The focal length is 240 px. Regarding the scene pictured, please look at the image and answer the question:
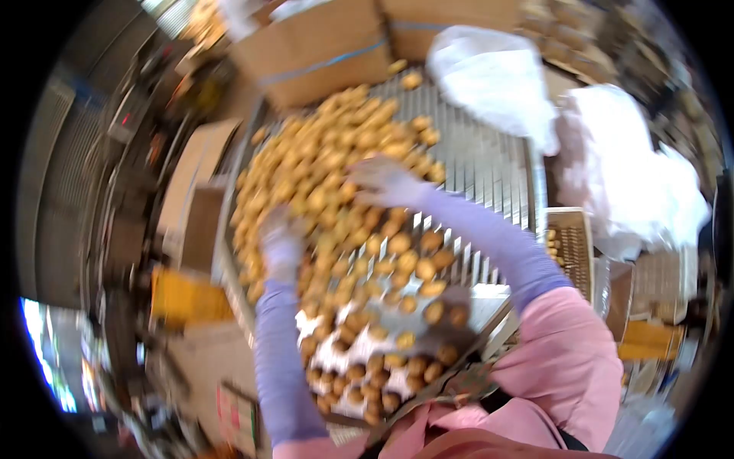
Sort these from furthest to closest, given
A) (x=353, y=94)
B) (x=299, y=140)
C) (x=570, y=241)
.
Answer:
(x=570, y=241) > (x=353, y=94) > (x=299, y=140)

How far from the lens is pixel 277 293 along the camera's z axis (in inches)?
15.08

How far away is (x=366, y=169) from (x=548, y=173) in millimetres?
1144

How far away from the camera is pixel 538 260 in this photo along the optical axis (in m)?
0.27

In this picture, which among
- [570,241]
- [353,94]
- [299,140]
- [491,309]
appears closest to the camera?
[491,309]

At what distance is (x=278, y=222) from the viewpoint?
0.47 m

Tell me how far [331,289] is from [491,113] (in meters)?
0.72

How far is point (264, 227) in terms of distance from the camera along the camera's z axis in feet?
1.58

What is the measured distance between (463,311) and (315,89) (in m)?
0.84

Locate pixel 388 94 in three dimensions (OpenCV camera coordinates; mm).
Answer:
(46, -466, 716)

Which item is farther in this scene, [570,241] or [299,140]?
[570,241]

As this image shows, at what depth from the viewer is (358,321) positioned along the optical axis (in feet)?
1.90

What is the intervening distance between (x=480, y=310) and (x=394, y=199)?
0.38 m

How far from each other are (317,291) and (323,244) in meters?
0.13

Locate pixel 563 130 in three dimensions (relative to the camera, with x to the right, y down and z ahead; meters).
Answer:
(1.029, -0.539, 0.882)

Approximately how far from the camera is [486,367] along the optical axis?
281mm

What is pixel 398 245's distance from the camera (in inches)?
23.38

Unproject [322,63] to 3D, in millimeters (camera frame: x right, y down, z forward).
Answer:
(-154, -491, 555)

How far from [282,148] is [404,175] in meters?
0.40

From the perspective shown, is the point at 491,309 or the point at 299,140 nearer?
the point at 491,309

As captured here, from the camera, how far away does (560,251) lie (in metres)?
0.87

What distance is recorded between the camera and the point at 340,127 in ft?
2.02

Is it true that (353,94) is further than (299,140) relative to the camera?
Yes
